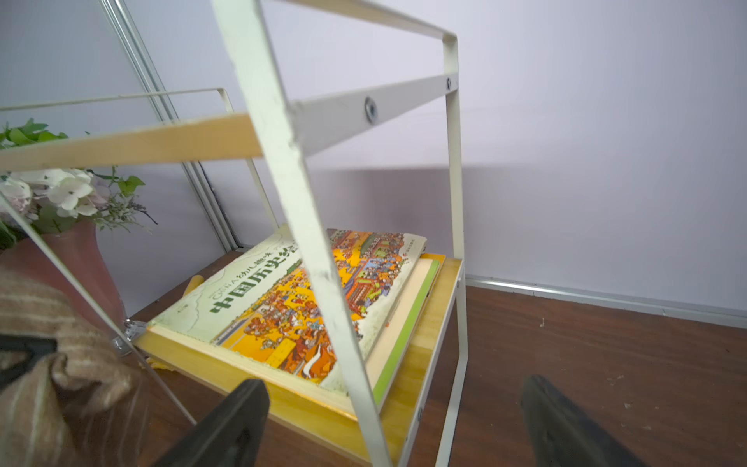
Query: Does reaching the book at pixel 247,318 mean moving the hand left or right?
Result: Should be left.
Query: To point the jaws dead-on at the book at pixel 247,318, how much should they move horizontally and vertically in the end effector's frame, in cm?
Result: Move 12.7 cm left and 9.5 cm down.
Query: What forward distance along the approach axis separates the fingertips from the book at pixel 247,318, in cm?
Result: Approximately 12.8 cm.
